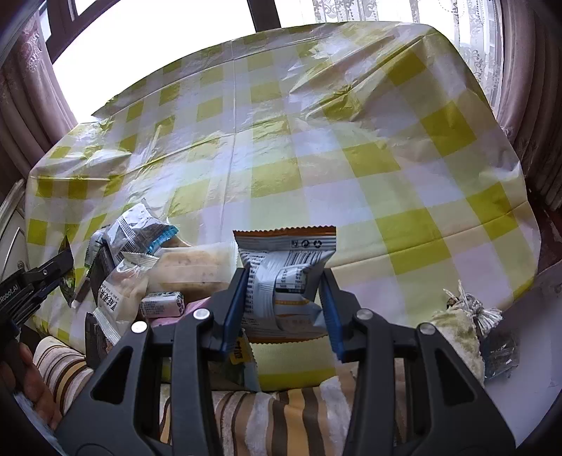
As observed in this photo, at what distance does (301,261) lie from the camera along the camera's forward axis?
107 mm

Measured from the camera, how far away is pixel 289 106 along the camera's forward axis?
12.81 inches

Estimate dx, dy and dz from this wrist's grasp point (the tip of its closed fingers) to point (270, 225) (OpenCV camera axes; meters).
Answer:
(-0.014, -0.030, 0.070)

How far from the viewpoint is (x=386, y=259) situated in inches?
6.06

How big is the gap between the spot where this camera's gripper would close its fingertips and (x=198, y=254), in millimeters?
83

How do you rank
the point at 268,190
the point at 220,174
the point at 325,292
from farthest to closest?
1. the point at 220,174
2. the point at 268,190
3. the point at 325,292

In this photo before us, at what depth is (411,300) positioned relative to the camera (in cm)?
12.9

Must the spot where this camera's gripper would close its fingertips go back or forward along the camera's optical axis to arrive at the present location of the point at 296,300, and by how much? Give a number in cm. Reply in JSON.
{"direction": "back", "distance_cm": 3.1}

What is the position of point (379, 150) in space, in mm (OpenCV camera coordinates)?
(113, -81, 231)

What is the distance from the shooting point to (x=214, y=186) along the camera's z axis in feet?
0.84

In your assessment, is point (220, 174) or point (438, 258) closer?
point (438, 258)

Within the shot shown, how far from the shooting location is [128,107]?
413 millimetres

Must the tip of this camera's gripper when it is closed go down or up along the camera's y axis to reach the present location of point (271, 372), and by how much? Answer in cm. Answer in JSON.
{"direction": "down", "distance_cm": 6.7}

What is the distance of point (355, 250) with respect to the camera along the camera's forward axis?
0.17m

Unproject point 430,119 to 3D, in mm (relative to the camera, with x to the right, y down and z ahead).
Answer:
(178, -121, 200)

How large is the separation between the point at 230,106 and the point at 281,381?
0.41 meters

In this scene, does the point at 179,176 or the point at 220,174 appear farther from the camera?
the point at 179,176

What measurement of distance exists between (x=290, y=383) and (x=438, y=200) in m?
0.20

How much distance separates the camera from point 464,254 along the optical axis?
5.34 inches

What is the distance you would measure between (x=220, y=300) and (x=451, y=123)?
11.27 inches

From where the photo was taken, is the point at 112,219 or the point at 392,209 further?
the point at 112,219

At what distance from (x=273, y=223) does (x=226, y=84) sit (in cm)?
35.3

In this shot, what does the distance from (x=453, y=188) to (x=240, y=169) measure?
9.94 inches

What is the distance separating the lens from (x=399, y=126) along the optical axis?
0.23 metres

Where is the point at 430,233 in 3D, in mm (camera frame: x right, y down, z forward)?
(126, 13, 156)

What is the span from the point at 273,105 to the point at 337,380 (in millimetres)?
376

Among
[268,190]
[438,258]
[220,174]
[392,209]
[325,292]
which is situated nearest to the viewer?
[325,292]
